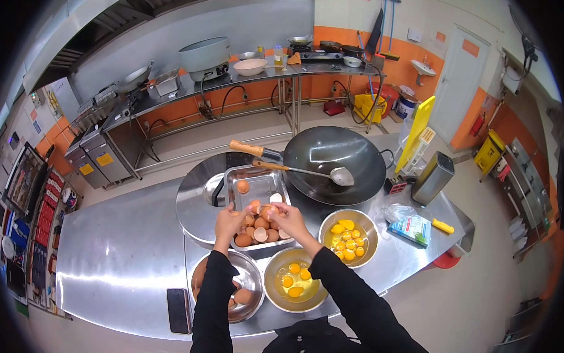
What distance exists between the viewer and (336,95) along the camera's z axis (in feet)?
8.32

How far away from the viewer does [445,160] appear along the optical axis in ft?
1.75

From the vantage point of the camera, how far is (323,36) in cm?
172.8

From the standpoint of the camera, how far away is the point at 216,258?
0.39 meters

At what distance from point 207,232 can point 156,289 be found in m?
0.31

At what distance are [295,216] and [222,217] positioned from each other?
0.605 ft

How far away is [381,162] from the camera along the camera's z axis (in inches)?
25.67

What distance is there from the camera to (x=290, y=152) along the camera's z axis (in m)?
0.75

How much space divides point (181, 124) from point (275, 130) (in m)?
1.39

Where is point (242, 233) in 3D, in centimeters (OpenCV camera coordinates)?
(-12.4, 17.6, 56.4)

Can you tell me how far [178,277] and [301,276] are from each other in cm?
42.9

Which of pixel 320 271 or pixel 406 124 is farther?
pixel 406 124

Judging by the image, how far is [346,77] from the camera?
92.43 inches

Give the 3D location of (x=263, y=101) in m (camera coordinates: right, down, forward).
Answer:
(-0.242, -1.013, 2.432)

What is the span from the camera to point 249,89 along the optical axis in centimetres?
229.9

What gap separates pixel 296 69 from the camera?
156.9 cm

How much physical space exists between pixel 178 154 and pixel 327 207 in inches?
81.26

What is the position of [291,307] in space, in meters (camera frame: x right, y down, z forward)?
(0.028, 0.368, 0.447)

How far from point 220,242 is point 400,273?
0.60m
